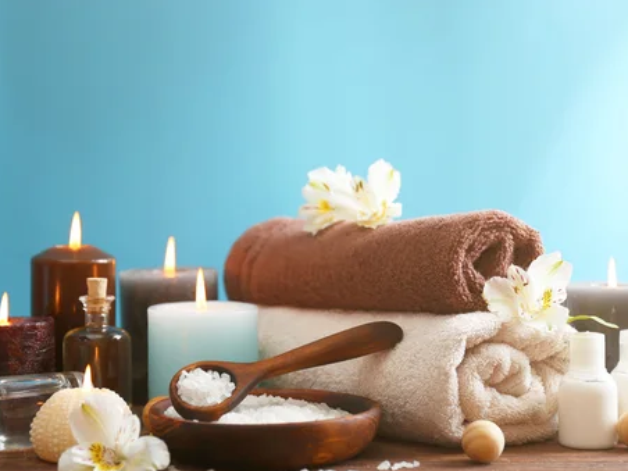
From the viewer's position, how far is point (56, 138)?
1.56 m

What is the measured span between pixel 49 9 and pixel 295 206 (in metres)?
0.54

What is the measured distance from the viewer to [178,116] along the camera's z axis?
5.23 feet

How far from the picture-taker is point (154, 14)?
1573mm

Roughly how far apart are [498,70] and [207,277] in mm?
824

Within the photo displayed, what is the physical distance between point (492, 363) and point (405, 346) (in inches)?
3.1

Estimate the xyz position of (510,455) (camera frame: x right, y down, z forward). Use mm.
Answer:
(164, 184, 786)

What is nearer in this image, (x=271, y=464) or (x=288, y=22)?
(x=271, y=464)

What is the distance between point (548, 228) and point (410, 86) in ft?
1.17

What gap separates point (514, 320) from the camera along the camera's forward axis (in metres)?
0.82

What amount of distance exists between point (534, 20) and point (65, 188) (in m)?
0.87

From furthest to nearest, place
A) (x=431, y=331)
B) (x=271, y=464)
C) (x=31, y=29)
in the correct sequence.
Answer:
1. (x=31, y=29)
2. (x=431, y=331)
3. (x=271, y=464)

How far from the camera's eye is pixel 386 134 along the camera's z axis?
165 cm

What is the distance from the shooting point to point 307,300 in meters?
1.01

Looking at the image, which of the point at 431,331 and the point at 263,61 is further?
the point at 263,61

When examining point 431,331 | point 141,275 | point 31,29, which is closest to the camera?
point 431,331

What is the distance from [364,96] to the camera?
64.9 inches

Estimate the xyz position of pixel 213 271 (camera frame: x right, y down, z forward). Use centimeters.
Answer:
(-12, 4, 109)

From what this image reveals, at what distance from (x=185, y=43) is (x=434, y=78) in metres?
0.44

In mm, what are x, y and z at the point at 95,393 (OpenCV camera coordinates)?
(-175, 127, 737)

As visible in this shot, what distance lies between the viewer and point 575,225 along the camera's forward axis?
1704 millimetres

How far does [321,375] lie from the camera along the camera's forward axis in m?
0.93

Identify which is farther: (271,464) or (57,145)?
(57,145)
